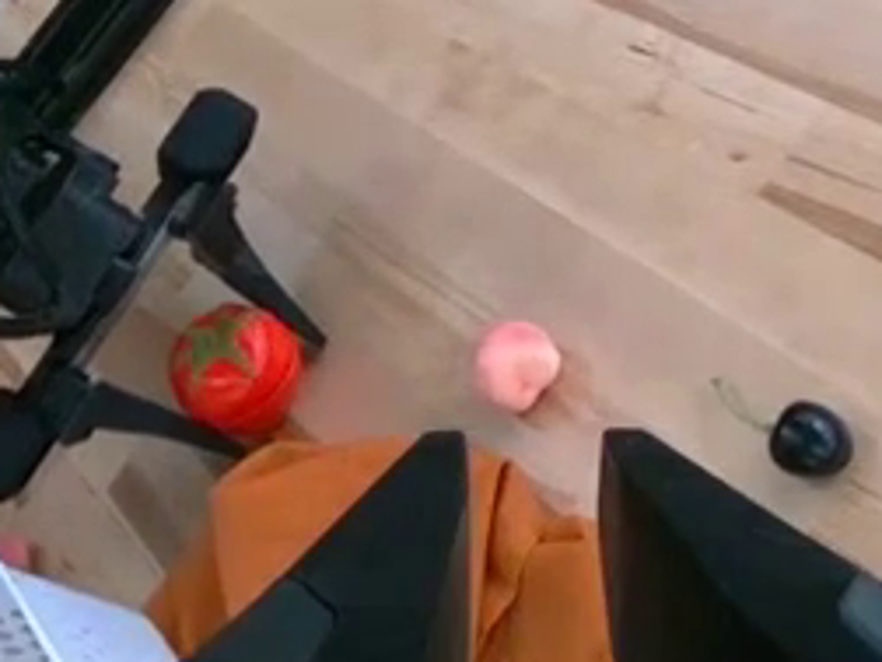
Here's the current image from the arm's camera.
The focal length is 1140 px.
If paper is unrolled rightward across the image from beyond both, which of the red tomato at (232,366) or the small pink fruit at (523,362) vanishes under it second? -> The small pink fruit
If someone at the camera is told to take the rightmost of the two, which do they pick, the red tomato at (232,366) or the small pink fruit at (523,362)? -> The small pink fruit
